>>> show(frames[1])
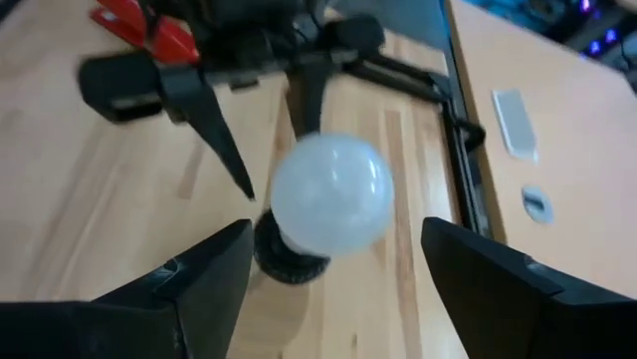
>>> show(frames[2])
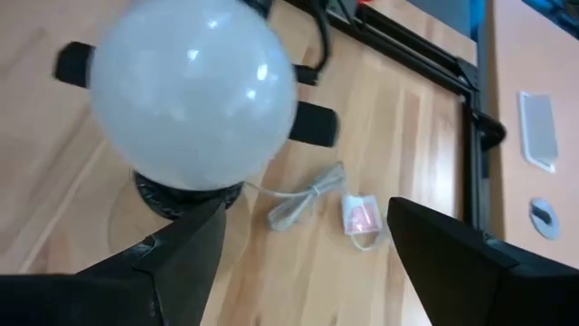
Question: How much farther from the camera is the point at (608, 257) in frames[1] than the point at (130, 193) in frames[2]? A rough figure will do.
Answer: 0.31 m

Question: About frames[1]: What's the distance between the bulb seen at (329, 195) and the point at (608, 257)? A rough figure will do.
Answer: 0.77 m

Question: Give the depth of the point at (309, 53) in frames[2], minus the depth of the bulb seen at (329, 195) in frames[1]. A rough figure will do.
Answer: 0.35 m

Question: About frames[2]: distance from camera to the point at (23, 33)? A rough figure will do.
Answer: 0.34 m

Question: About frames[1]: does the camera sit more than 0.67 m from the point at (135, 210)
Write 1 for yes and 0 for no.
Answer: 0

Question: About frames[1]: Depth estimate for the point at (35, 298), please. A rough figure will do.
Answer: 0.31 m

